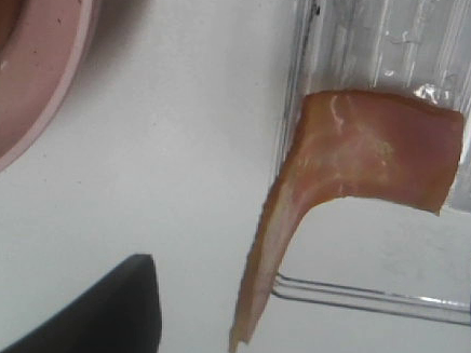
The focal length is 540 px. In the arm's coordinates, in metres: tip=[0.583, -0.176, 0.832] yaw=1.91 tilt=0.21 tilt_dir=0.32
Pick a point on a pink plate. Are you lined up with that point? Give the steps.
Pink plate: pixel (11, 95)
Where the gripper would land: (303, 123)
Error right in the image ≈ -0.097 m
Error up in the image ≈ 0.005 m
Image right, in the arm's axes = (cos(yaw), sin(yaw)) = (cos(1.91), sin(1.91)) = (-0.333, 0.943)
Image up, in the arm's axes = (-sin(yaw), cos(yaw)) = (-0.943, -0.333)
Move = error right * image right + error up * image up = -0.097 * (-0.333, 0.943) + 0.005 * (-0.943, -0.333) = (0.028, -0.093) m
New position = tip + move = (0.583, -0.176) + (0.028, -0.093) = (0.611, -0.269) m
Length of the move = sqrt(0.028^2 + (-0.093)^2) = 0.097 m
Lined up (within 0.02 m)? 0.097 >= 0.02, so no
